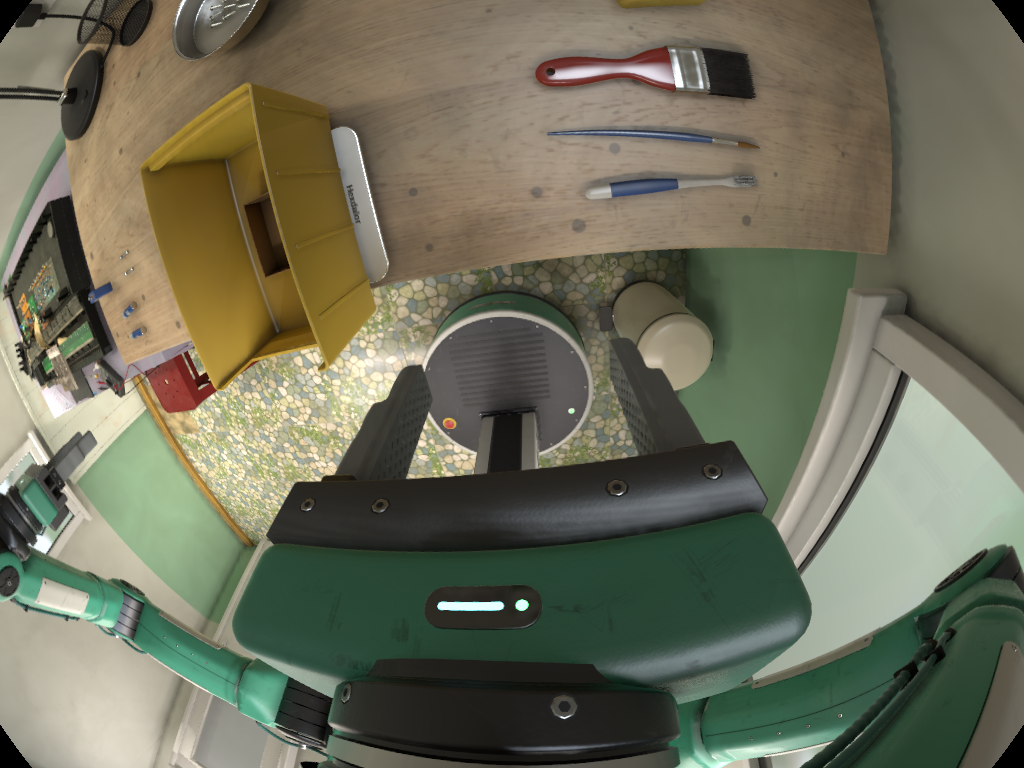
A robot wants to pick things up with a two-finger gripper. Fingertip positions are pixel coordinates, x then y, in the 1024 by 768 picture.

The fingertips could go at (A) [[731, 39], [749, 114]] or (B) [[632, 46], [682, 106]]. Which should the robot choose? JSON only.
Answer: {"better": "B", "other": "off_balance"}

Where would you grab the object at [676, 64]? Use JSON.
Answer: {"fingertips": [[644, 41], [657, 101]]}

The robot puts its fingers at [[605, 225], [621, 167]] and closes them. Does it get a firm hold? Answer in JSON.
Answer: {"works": false, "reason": "slips"}

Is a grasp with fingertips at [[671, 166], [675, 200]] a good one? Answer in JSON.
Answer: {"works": true}

